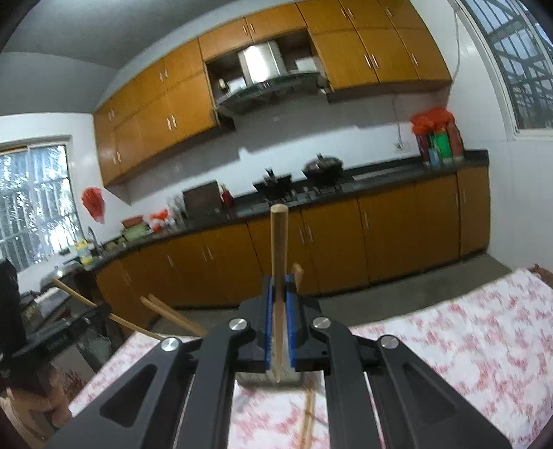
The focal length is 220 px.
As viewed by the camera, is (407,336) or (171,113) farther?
(171,113)

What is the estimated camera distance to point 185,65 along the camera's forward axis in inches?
56.86

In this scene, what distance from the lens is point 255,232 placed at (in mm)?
1516

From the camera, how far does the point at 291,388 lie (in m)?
0.314

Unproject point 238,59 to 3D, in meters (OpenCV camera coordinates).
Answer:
(-0.323, -1.412, 1.468)

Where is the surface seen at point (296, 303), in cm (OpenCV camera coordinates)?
(0.9, 3.7, 10.0)

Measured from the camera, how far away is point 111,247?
1896mm

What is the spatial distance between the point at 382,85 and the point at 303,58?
2.585 ft

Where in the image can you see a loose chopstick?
[307, 420]

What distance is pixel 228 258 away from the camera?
1.609 meters

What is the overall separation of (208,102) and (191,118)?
0.198 m

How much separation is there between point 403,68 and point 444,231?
128.7 cm

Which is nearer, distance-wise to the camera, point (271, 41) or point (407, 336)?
point (407, 336)

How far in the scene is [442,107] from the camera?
1.396 meters

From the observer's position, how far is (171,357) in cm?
6.3

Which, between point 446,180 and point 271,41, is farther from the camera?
point 271,41

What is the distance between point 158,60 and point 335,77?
65.66 inches

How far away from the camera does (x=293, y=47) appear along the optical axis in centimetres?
151.4
